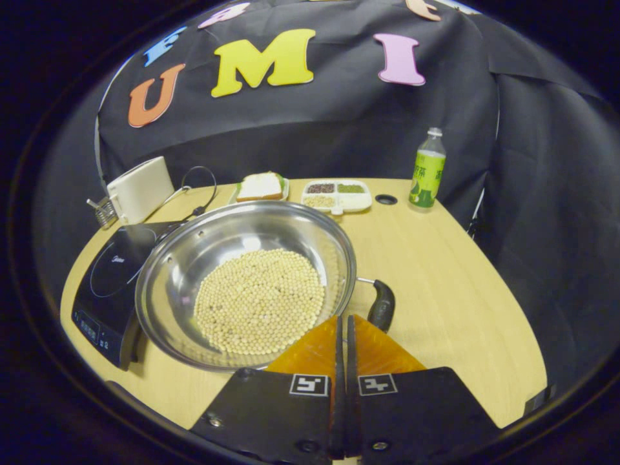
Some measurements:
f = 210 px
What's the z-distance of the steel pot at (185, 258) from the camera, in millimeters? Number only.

271

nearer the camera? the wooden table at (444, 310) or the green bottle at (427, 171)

wooden table

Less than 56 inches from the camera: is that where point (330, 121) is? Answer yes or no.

yes

